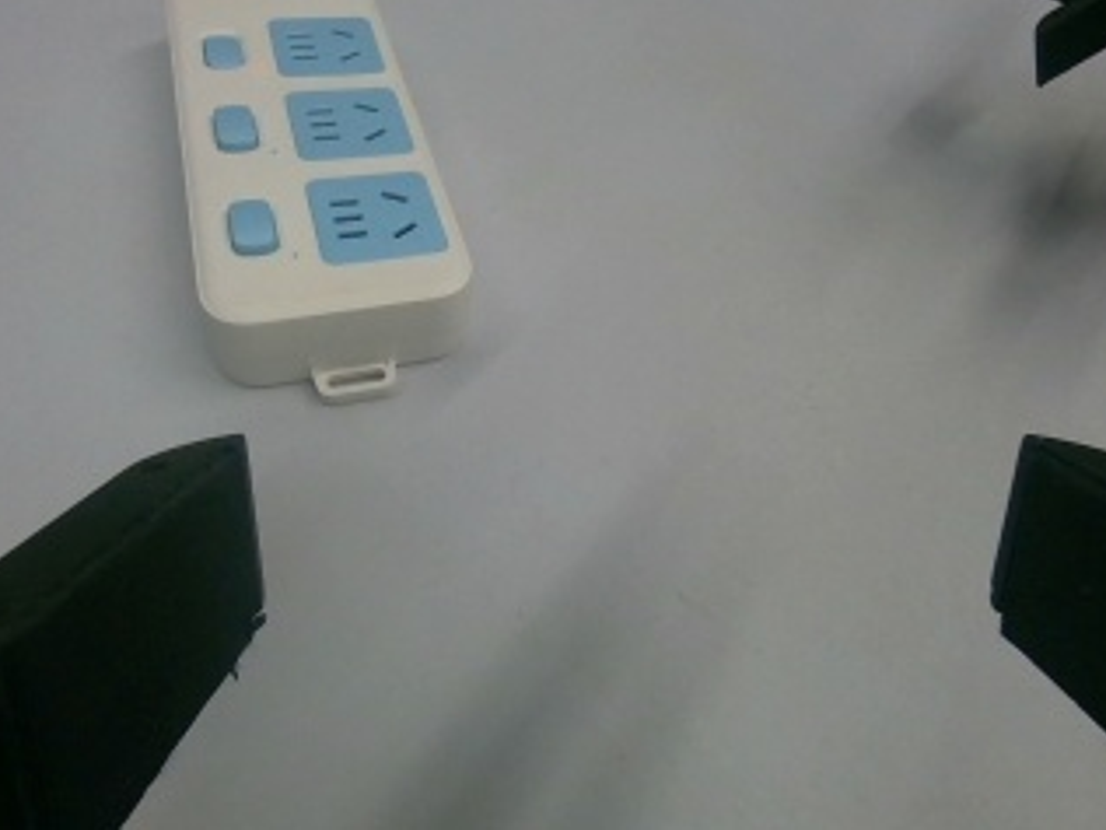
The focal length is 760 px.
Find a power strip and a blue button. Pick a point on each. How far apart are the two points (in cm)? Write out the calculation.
Power strip: pixel (327, 239), depth ≈ 20.5 cm
Blue button: pixel (250, 215), depth ≈ 20.3 cm
Gap in the image plane ≈ 2.1 cm
Depth gap = 20.5 - 20.3 = 0.2 cm
Distance = sqrt(gap in the image plane^2 + depth gap^2) = sqrt(2.1^2 + 0.2^2) = 2.1 cm
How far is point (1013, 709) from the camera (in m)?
0.20
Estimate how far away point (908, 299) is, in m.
0.28
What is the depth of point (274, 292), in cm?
19.4
